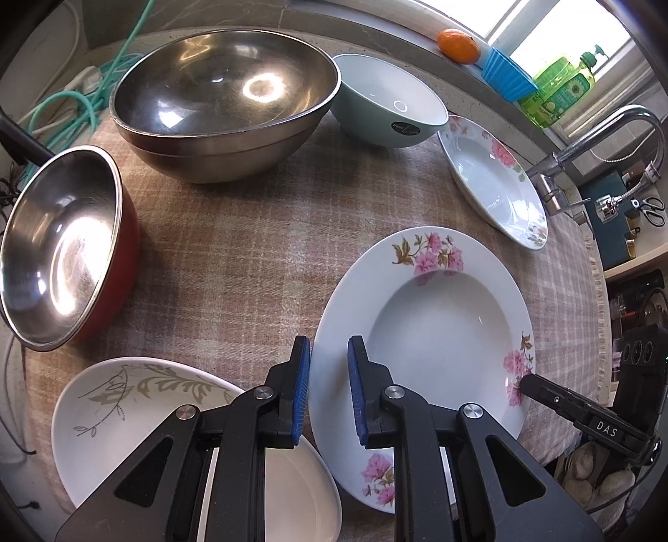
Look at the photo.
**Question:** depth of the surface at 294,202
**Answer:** Roughly 16.9cm.

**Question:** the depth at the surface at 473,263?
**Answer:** Roughly 17.4cm.

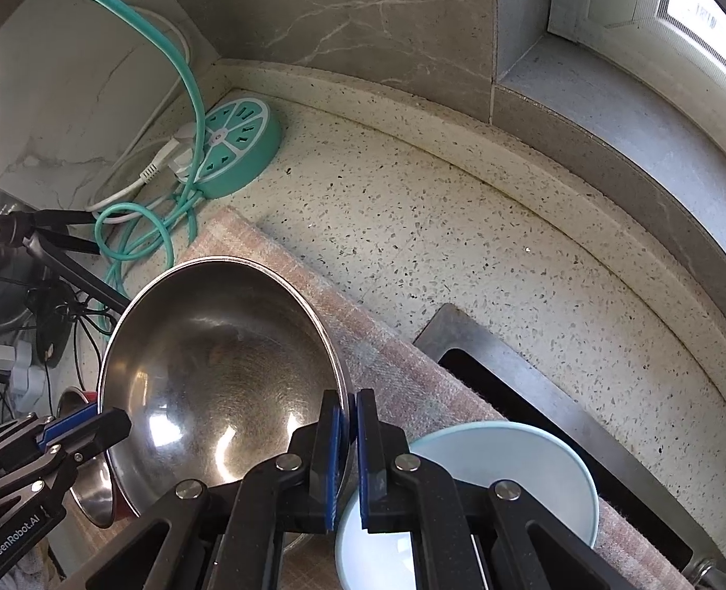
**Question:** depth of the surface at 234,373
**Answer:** Roughly 15.8cm.

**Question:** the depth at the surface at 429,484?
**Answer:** Roughly 6.8cm.

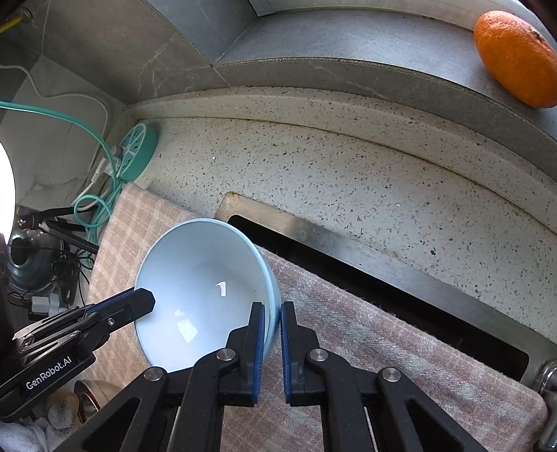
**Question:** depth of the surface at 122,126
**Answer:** Roughly 41.8cm.

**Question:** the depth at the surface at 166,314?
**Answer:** Roughly 15.3cm.

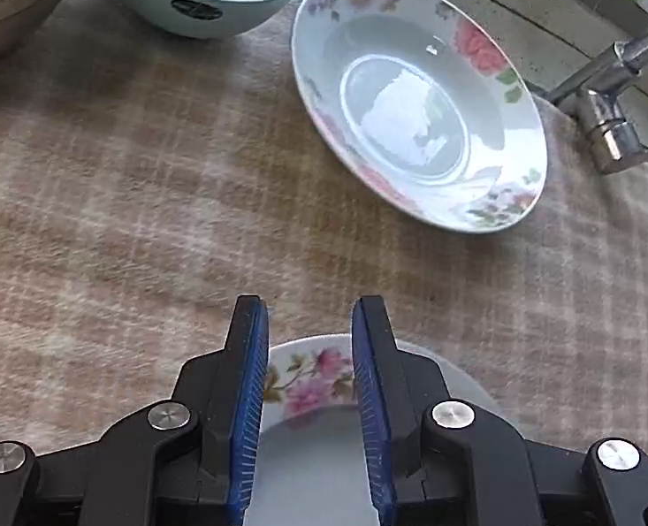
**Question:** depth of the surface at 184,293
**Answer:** Roughly 23.5cm.

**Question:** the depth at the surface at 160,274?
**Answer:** Roughly 23.2cm.

